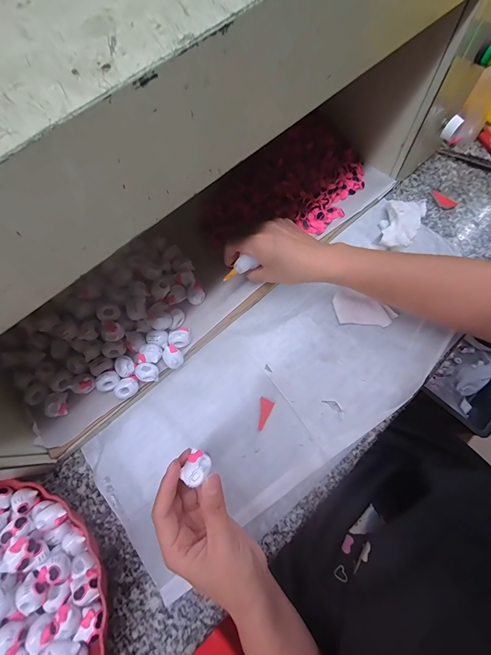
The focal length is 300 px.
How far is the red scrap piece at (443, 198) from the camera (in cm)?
42.4
